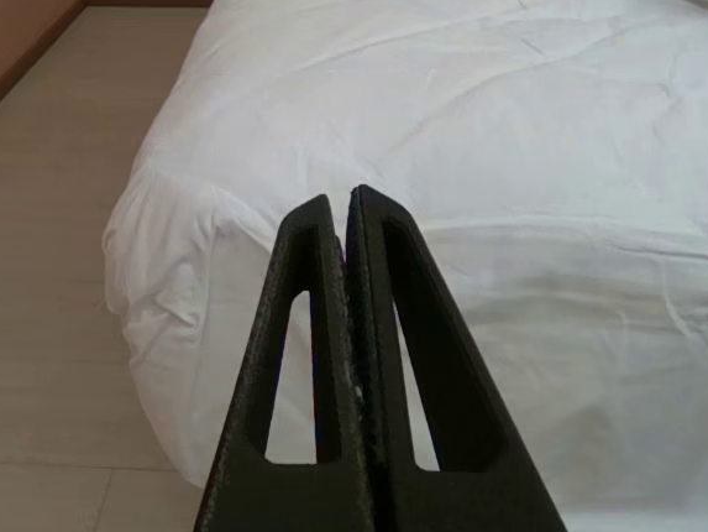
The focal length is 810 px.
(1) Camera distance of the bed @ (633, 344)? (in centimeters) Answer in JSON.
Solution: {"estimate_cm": 49}
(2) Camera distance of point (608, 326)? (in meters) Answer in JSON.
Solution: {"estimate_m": 0.48}
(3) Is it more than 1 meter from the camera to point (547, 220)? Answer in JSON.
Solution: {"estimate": false}
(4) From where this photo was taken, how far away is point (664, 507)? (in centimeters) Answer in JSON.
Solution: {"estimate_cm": 55}
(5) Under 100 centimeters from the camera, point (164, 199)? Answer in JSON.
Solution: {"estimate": true}
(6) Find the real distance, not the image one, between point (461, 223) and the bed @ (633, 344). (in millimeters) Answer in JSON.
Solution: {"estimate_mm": 123}
